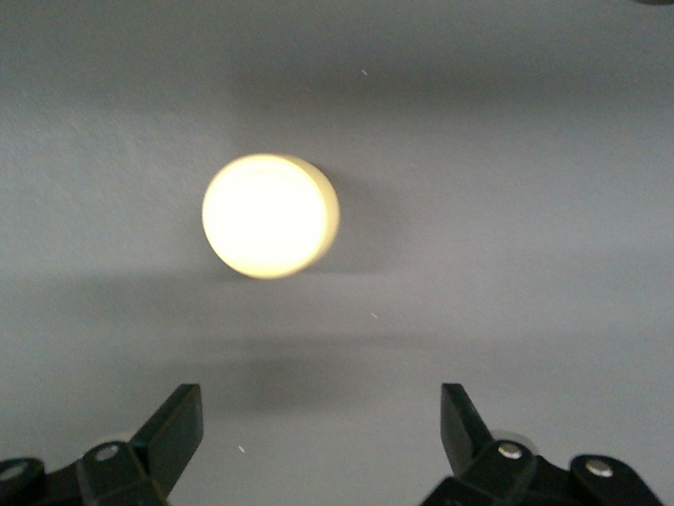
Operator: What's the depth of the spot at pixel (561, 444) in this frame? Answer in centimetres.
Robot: 30.8 centimetres
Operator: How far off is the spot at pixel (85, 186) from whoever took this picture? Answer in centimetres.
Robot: 26.5 centimetres
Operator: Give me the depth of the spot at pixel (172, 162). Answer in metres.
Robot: 0.267 metres
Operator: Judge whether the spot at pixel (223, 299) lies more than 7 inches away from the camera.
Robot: Yes
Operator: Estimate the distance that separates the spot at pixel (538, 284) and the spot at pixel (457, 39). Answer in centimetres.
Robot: 17.7 centimetres
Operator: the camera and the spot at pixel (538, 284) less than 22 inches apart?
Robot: Yes
